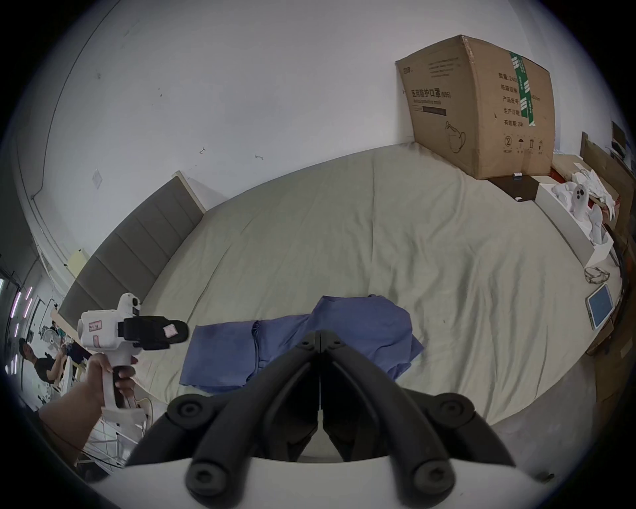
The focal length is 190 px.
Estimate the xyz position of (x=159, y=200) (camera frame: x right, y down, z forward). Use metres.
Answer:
(-0.951, -0.326, 0.833)

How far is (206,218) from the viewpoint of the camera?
3.511 ft

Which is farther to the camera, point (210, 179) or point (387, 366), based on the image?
point (210, 179)

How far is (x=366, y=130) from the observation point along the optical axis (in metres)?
0.891

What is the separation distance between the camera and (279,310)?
14.49 inches

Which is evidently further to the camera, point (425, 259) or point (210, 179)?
point (210, 179)

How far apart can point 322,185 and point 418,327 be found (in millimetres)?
650

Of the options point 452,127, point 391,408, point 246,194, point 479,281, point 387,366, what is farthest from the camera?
point 246,194

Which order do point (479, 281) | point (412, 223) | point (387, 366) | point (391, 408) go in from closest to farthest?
point (391, 408), point (387, 366), point (479, 281), point (412, 223)

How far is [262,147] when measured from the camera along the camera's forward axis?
0.973 metres

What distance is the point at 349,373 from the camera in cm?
6.6

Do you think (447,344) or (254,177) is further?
(254,177)

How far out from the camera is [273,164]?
1047 mm

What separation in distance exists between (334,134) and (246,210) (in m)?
0.641

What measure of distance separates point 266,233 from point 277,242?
0.093 metres

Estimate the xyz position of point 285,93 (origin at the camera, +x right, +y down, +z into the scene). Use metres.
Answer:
(-0.174, -0.862, 0.752)

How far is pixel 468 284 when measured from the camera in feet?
0.864

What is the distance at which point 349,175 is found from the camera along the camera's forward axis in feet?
2.428

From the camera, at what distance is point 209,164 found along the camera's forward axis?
1.023m

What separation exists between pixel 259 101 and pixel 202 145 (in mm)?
467

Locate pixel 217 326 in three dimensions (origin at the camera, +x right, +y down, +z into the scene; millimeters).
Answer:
(-233, 166, 377)

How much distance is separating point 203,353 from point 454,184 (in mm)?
836

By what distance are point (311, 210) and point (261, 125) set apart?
708mm
